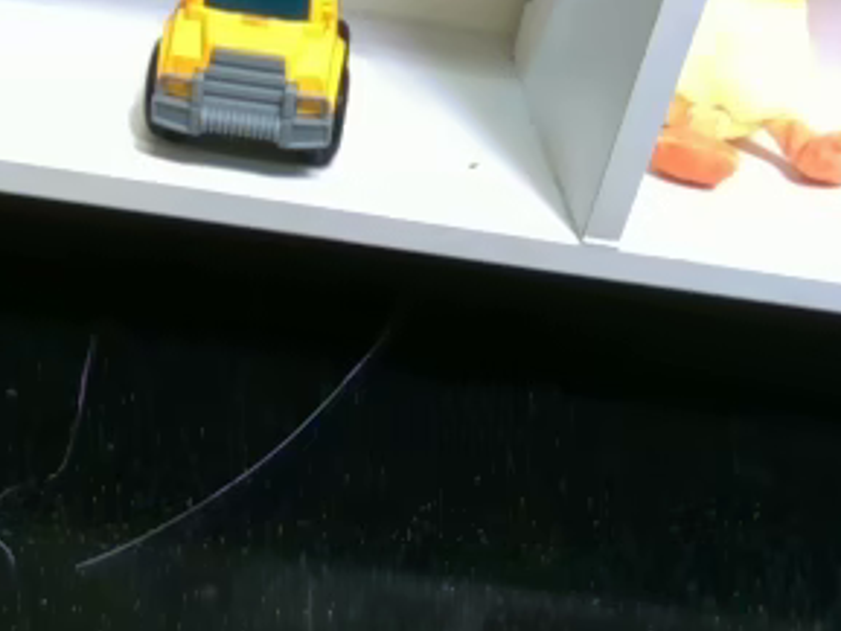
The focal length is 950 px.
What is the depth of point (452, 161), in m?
0.327
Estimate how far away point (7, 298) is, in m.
0.384
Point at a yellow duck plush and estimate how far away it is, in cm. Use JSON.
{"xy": [746, 77], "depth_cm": 34.4}
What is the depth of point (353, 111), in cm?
35.1
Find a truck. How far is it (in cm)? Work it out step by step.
Position in the image: (248, 59)
Edges: (176, 5), (346, 34)
Apparent span = √((346 - 176)² + (34 - 5)²) = 172 px
Physical span ≈ 5.3 cm
Depth = focal length × physical span / apparent span = 950 × 5.3 / 172 = 29.3 cm
